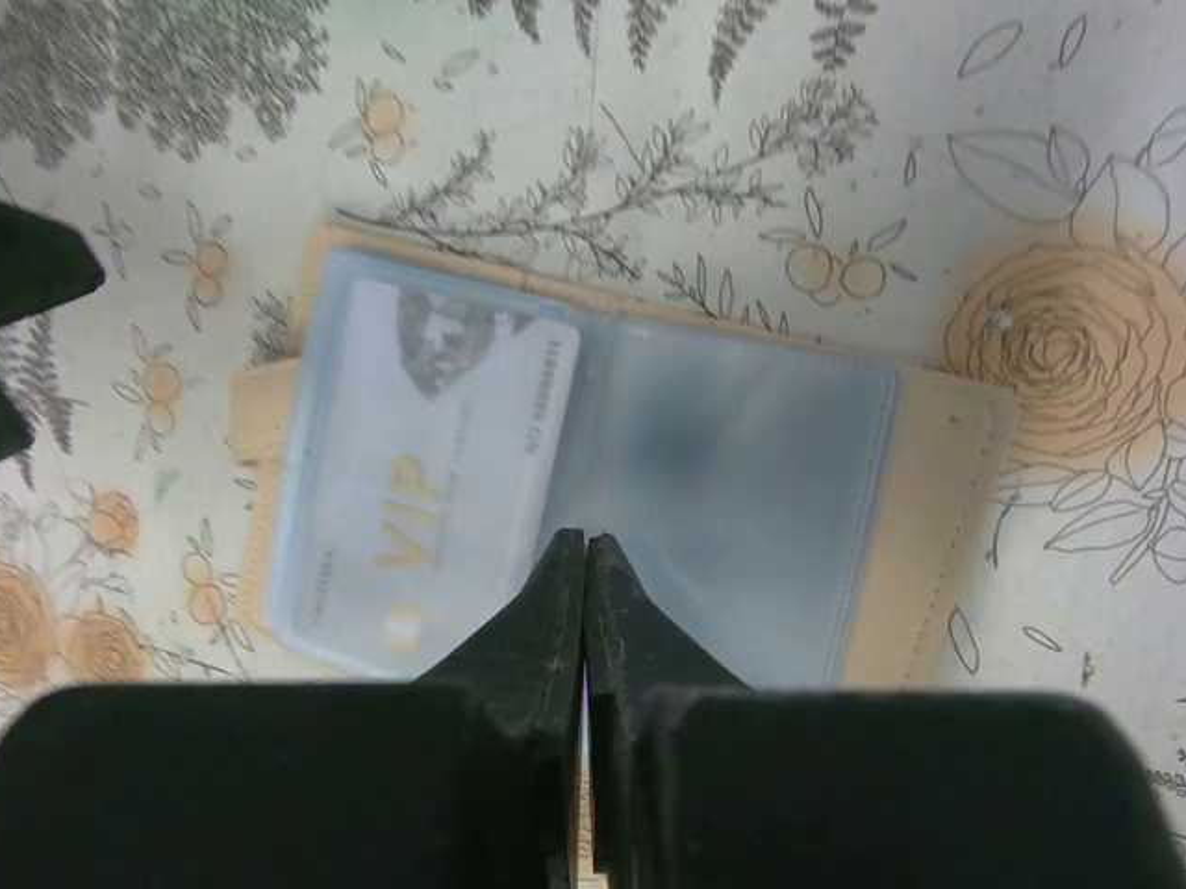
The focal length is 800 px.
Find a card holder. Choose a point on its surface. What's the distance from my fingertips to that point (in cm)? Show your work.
Where the fingertips would meet: at (587, 552), depth ~ 14.9 cm
Card holder: at (782, 462), depth ~ 16.4 cm
Ahead = object depth - fingertip depth = 16.4 - 14.9 = 1.5 cm
Right of the fingertips ~ 4.0 cm
Down from the fingertips ~ -1.7 cm
Straight-line distance = sqrt(ahead**2 + right**2 + down**2) = sqrt(1.5**2 + 4.0**2 + (-1.7)**2) = 4.6 cm
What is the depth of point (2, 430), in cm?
10.3
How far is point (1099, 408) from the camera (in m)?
0.145
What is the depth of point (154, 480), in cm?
21.9
